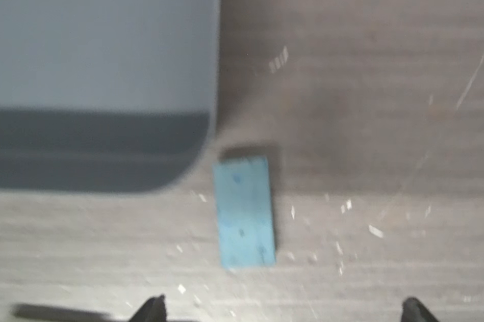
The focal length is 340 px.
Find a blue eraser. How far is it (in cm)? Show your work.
Location: (246, 232)
Edge pixels: (217, 215), (272, 210)
Span in pixels = √((272 − 217)² + (215 − 210)²) = 55 px
Physical span ≈ 2.6 cm
Distance from the camera = focal length × physical span ÷ span in pixels = 340 × 2.6 ÷ 55 = 16.1 cm
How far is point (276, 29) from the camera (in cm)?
16.8
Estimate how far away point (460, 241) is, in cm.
16.4
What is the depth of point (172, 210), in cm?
16.6
